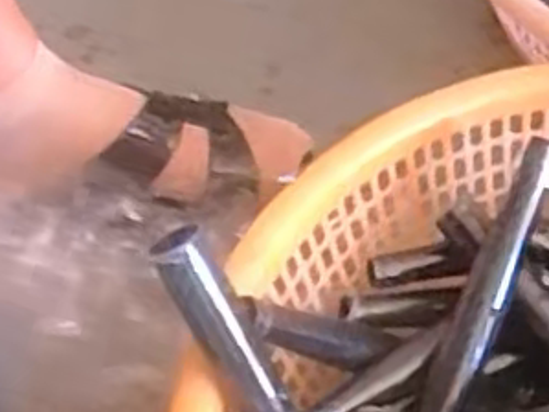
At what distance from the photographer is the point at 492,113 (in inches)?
22.58

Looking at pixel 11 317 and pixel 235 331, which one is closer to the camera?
pixel 235 331

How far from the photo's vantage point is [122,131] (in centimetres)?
65.0

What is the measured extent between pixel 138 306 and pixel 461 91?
209 mm

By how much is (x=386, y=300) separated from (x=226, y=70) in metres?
0.26

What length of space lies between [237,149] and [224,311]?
237mm

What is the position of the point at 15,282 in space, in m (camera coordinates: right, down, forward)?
(-0.136, 0.040, 0.617)

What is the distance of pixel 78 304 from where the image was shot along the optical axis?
2.038 ft

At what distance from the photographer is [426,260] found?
57.5cm

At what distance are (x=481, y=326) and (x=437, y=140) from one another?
10.1cm

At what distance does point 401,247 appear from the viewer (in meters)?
0.58

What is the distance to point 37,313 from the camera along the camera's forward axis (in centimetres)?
61.9

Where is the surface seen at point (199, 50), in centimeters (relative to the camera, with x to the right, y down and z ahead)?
(-5.3, -10.9, 78.8)

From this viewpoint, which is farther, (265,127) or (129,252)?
(265,127)

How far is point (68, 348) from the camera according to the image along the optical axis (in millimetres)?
620

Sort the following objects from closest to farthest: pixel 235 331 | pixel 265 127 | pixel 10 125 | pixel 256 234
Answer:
1. pixel 235 331
2. pixel 256 234
3. pixel 10 125
4. pixel 265 127

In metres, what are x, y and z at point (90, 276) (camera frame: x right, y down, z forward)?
(-0.098, 0.037, 0.622)

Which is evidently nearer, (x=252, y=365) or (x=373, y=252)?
(x=252, y=365)

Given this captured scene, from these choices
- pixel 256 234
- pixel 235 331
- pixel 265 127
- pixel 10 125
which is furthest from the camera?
pixel 265 127

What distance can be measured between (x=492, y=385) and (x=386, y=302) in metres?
0.07

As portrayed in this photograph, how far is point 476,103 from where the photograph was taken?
56.8cm

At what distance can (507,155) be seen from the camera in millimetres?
588

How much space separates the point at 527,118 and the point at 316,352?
0.17 metres
